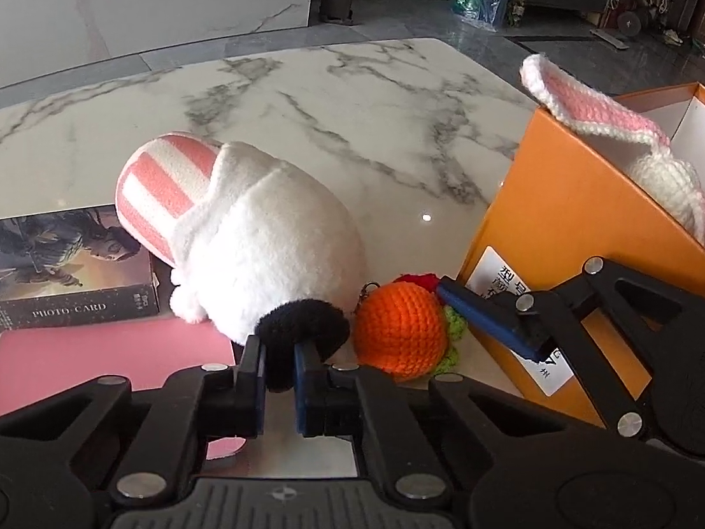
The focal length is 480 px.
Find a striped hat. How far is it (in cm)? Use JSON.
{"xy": [165, 178], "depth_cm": 18.0}
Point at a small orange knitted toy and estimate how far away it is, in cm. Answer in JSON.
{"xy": [405, 336], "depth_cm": 17.9}
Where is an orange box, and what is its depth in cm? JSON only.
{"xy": [565, 206], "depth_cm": 15.6}
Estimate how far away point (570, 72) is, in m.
1.720
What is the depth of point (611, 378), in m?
0.104
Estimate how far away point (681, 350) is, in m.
0.089
